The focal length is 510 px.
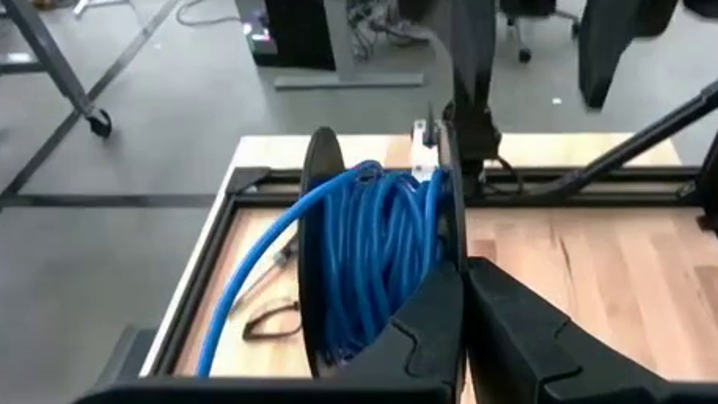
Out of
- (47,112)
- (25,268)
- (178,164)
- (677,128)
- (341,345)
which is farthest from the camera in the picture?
(47,112)

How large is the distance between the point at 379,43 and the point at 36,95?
1.774 m

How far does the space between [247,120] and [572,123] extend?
4.805ft

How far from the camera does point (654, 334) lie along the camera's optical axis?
23.44 inches

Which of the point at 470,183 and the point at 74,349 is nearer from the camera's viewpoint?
the point at 470,183

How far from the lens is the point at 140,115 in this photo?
98.75 inches

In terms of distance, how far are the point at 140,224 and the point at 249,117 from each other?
708 millimetres

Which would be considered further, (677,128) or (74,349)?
(74,349)

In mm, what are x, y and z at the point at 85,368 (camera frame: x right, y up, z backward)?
(-786, -482, -1567)

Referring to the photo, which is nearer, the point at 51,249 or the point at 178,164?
the point at 51,249

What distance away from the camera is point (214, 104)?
250.8 cm

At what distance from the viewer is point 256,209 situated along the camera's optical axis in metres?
0.837

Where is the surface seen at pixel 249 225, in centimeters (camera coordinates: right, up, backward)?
(-16.9, -3.6, -81.7)

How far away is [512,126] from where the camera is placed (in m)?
2.187

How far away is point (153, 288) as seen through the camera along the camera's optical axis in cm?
174.6

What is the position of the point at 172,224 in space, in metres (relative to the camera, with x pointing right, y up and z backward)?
(-0.679, -0.080, -1.949)

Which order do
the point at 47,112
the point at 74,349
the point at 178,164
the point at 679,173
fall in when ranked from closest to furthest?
the point at 679,173
the point at 74,349
the point at 178,164
the point at 47,112

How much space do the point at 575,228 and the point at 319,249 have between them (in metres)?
0.698

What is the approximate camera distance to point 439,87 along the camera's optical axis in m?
2.461

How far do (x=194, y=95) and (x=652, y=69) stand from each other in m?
2.264

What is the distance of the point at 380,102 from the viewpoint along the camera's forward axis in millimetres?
2436

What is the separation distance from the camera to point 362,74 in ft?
8.472

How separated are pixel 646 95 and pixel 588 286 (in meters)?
1.968
